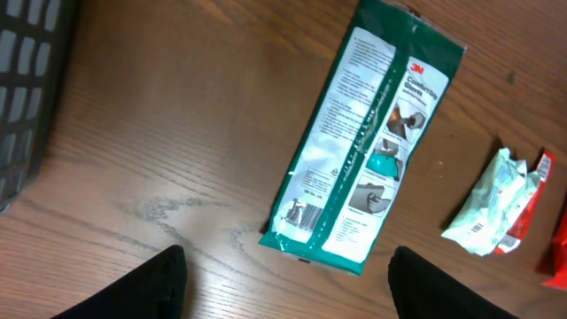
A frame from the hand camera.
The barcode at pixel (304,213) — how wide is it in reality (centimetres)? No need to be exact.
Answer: About 3 cm across.
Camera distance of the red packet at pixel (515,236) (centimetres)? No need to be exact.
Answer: Approximately 38 cm.
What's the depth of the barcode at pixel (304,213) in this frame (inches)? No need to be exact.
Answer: Roughly 13 in from the viewpoint.
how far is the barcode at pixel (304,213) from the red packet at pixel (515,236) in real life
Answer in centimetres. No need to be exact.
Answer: I get 29 cm.
